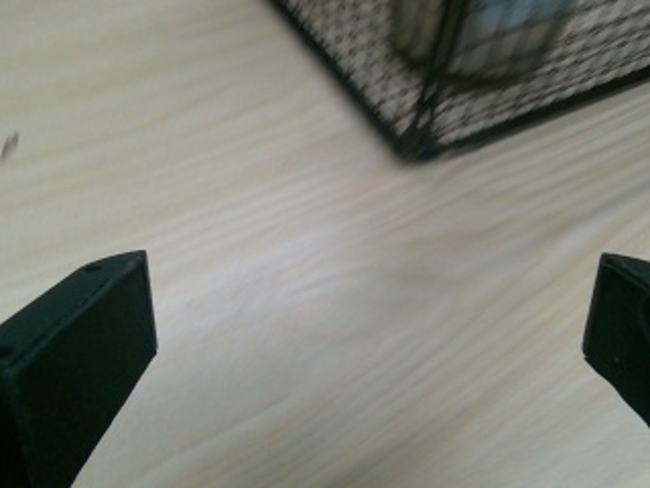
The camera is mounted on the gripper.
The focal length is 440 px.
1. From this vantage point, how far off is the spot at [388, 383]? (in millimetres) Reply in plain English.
The spot at [388, 383] sits 141 millimetres from the camera.
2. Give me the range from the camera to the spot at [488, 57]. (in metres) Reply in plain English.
The distance between the lens and the spot at [488, 57] is 0.20 metres.
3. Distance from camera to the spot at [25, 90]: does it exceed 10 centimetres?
Yep.
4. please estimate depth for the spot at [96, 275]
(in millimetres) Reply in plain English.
The z-distance from the camera to the spot at [96, 275] is 73 millimetres.
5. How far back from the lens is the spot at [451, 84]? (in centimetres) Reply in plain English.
The camera is separated from the spot at [451, 84] by 21 centimetres.
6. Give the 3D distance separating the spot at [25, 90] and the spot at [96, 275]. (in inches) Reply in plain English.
Going straight from the spot at [25, 90] to the spot at [96, 275] covers 8 inches.
